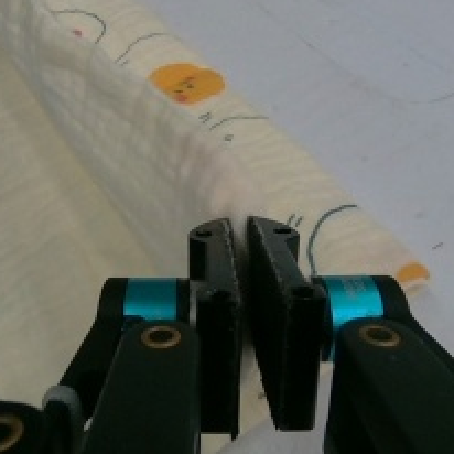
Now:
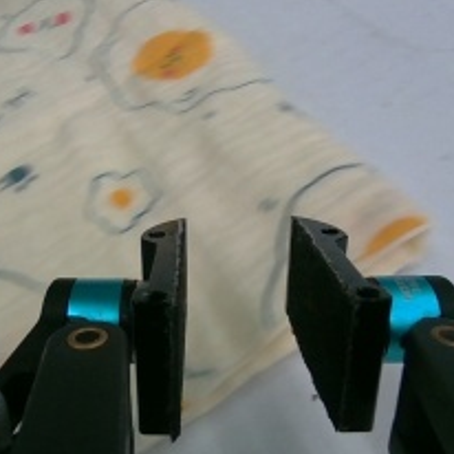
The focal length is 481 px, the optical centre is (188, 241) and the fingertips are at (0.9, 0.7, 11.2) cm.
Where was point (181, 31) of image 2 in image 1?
[194, 66]
